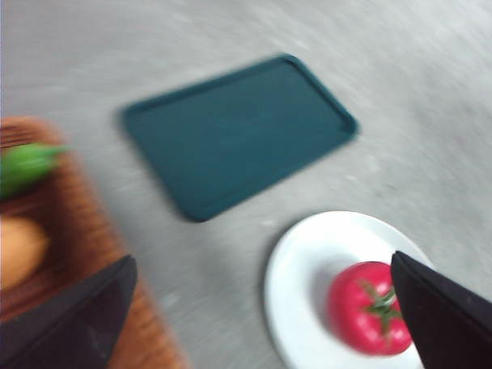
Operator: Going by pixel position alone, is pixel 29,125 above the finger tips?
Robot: Yes.
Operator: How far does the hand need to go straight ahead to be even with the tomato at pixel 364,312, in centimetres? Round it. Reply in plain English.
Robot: The forward offset of the tomato at pixel 364,312 from the gripper's fingertips along the gripper's axis is 14 cm.
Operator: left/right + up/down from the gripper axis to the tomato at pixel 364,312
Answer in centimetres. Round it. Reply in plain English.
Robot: To line the gripper up with the tomato at pixel 364,312 in its own frame, it should move 8 cm to the right and 14 cm down.
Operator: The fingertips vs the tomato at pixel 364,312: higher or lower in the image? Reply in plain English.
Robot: In the image, the fingertips appear higher than the tomato at pixel 364,312.
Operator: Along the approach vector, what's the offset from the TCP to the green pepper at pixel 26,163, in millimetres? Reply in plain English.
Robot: For the fingertips to be even with the green pepper at pixel 26,163, the arm must advance 161 mm.
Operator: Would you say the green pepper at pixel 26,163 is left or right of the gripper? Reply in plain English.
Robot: Relative to the gripper, the green pepper at pixel 26,163 is on the left.
